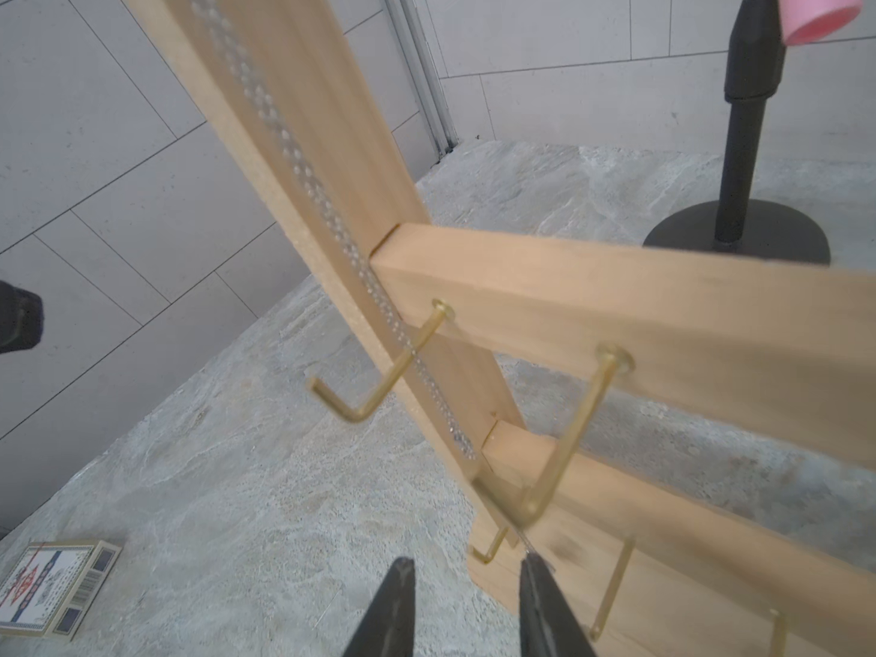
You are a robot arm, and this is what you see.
- How should I move — left/right, up/down — so the gripper aims at the brass hook seen at (444, 311)?
A: left: 6 millimetres, down: 50 millimetres B: left: 6 millimetres, up: 50 millimetres
- B
- gripper to the wooden stand seen at (833, 346): go left or go right?
A: left B: right
- B
- Give the horizontal offset in the image from the fingertips to the black stand seen at (741, 226).
A: right: 187 millimetres B: left: 187 millimetres
- A
- How far ahead, along the approach direction, is the black stand seen at (741, 226) from the gripper fingers?
A: 52 millimetres B: 446 millimetres C: 107 millimetres D: 218 millimetres
- D
- How far must the end effector move forward until its tips are level with the brass hook seen at (444, 311)?
A: 16 millimetres B: 27 millimetres C: 77 millimetres D: 46 millimetres
- B
